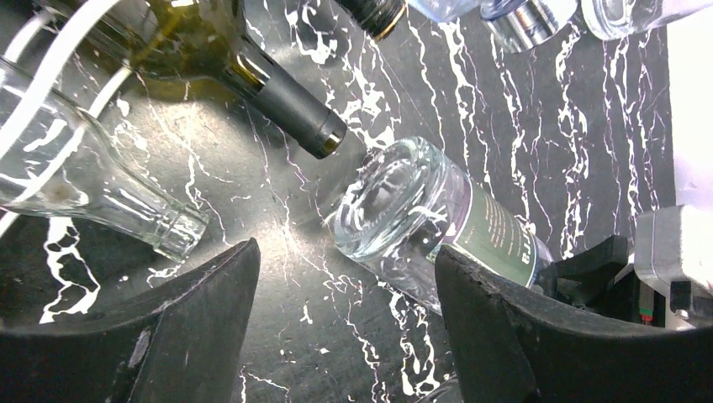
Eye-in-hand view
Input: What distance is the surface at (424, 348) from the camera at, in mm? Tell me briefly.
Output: Along the camera's viewing axis, the surface at (424, 348) is 335 mm out.
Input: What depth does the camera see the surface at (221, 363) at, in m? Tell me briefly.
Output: The camera sees the surface at (221, 363) at a depth of 0.108 m.
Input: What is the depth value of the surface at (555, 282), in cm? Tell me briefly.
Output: The estimated depth of the surface at (555, 282) from the camera is 27.8 cm.
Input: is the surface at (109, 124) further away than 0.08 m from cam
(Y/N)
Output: Y
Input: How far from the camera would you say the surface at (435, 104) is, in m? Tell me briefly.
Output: The surface at (435, 104) sits 0.316 m from the camera.
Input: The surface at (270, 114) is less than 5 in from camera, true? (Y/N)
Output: N
